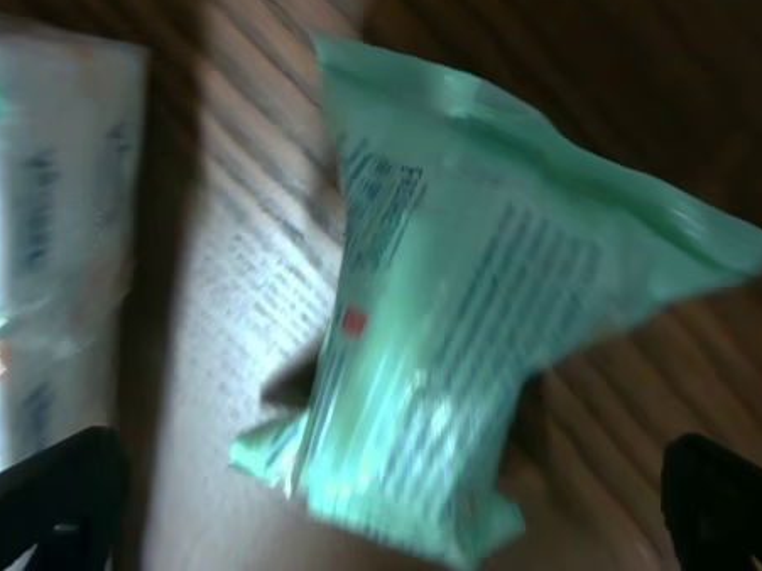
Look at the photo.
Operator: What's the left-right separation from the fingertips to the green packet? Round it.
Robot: 2 cm to the right.
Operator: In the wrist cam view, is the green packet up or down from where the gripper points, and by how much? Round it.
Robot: 3 cm up.
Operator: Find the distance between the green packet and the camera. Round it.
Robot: 9 cm.
